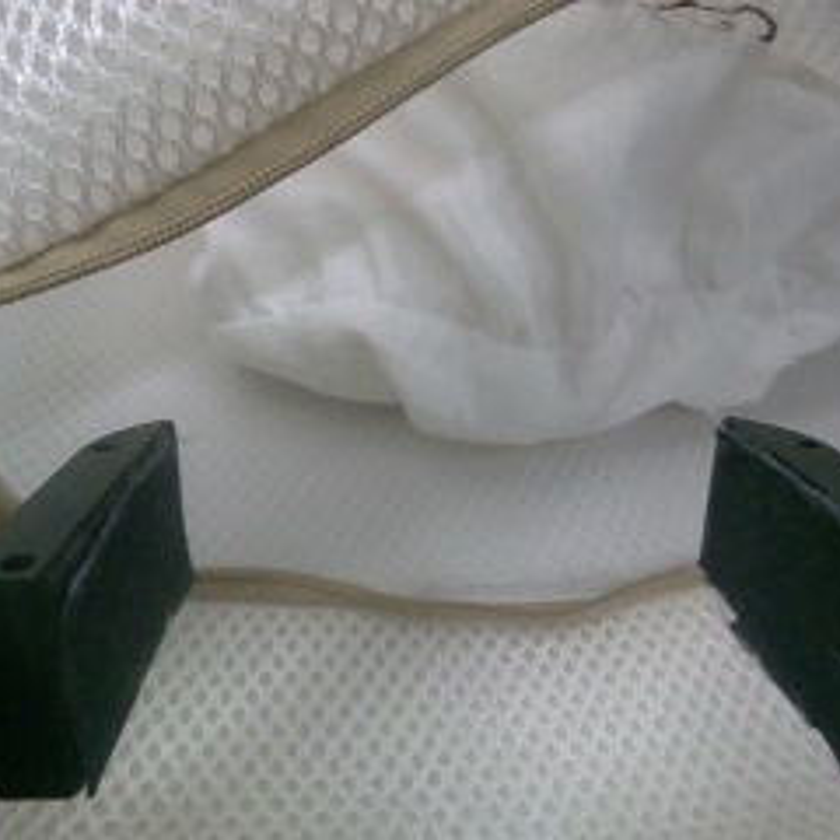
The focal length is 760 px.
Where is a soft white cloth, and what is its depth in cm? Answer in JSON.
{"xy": [565, 257], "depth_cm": 16.0}
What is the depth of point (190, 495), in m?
0.17
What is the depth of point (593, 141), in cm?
15.7
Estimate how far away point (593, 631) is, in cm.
15.5
